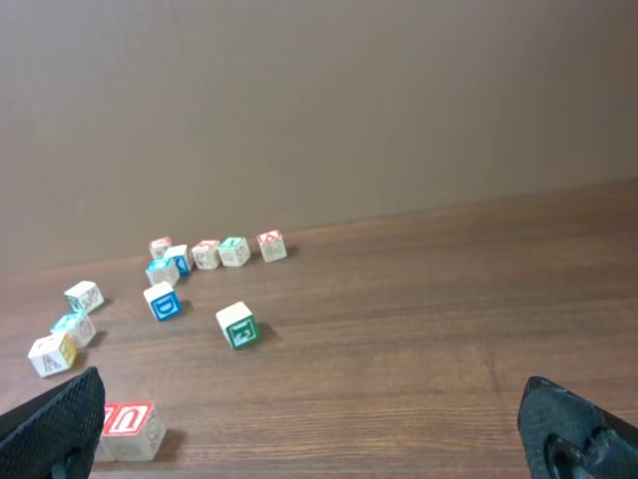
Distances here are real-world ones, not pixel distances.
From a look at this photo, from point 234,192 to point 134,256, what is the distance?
0.21 m

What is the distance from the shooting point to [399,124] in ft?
1.87

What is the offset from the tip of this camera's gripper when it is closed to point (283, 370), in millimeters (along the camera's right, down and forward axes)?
(-30, 81, 286)

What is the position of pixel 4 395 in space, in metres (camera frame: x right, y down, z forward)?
(-0.317, 0.158, 0.426)

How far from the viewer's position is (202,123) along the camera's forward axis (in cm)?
58.8

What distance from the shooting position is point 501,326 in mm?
375

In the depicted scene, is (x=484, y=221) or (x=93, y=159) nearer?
(x=484, y=221)

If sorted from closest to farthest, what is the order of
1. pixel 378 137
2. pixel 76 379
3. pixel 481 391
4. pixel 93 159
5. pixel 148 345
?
1. pixel 76 379
2. pixel 481 391
3. pixel 148 345
4. pixel 378 137
5. pixel 93 159

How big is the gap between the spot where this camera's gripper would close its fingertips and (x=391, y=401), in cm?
25.5

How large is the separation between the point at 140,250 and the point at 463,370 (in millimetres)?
542

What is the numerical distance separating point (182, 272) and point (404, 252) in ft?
0.98

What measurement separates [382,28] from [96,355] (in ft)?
1.63

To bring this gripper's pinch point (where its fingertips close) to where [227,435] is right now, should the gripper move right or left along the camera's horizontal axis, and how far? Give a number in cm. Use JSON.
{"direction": "left", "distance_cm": 6.8}

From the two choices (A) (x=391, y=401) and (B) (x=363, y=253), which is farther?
(B) (x=363, y=253)

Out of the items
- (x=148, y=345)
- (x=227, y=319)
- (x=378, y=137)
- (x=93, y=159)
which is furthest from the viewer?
(x=93, y=159)

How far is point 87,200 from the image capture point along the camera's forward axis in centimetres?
65.7

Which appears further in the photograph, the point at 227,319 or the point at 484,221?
the point at 484,221

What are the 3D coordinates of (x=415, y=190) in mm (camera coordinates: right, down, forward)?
(135, -68, 610)

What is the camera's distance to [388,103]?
55.8 cm

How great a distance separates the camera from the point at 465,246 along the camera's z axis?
50.8 centimetres

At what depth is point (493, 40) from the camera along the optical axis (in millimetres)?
516

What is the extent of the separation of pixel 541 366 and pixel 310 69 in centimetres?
42.1

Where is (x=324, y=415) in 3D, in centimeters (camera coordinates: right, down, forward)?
(0.4, 13.3, 32.6)

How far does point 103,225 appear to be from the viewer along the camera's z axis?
0.68 m

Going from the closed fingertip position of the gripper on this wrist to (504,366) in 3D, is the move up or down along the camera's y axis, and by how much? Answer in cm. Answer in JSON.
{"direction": "down", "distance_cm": 6.4}

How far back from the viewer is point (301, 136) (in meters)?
0.59

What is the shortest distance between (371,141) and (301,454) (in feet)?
1.34
